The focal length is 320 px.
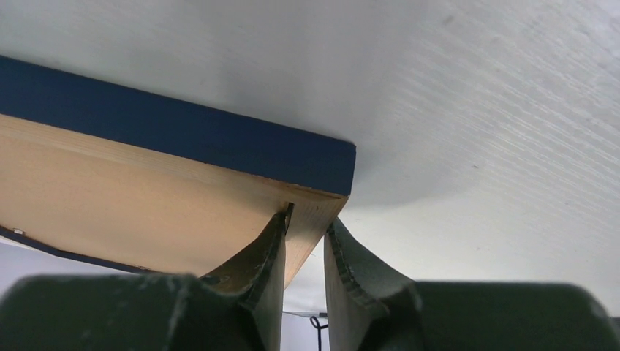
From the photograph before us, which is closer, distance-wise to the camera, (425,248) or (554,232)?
(554,232)

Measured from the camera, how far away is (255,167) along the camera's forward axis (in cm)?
9.3

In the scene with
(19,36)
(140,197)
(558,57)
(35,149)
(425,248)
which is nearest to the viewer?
(558,57)

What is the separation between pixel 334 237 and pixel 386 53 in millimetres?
59

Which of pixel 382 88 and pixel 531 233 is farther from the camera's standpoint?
pixel 531 233

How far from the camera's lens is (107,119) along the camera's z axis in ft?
0.304

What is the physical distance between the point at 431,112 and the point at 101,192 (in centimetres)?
16.3

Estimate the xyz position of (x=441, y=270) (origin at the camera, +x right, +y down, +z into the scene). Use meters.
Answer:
(0.095, 0.068, 0.217)

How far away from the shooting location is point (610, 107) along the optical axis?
0.238 feet

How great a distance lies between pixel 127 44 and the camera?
0.084 meters

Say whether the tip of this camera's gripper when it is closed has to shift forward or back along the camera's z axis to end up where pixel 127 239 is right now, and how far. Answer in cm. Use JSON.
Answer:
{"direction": "forward", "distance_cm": 11.7}

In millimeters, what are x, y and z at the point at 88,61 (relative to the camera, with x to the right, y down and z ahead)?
(-64, -33, 92)

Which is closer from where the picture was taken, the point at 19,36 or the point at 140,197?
the point at 19,36

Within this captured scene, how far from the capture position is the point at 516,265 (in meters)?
0.178

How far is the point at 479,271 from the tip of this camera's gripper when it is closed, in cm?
13.5

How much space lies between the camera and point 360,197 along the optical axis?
138 millimetres

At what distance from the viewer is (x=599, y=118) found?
0.249 ft

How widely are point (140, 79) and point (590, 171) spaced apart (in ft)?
0.459

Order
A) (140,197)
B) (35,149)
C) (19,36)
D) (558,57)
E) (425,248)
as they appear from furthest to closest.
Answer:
1. (425,248)
2. (140,197)
3. (35,149)
4. (19,36)
5. (558,57)

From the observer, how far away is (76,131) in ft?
0.295

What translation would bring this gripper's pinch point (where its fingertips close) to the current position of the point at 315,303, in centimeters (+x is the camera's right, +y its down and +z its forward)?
(1.5, 18.6, 34.0)

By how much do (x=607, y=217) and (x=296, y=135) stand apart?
0.121m

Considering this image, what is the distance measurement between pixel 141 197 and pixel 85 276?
0.138m

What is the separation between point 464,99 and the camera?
3.08 inches

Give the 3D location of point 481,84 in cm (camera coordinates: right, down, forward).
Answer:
(4.1, -2.1, 7.3)

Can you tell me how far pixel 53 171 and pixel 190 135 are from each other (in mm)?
100

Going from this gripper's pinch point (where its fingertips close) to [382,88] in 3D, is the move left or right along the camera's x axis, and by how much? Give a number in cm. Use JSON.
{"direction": "right", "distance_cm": 2.1}
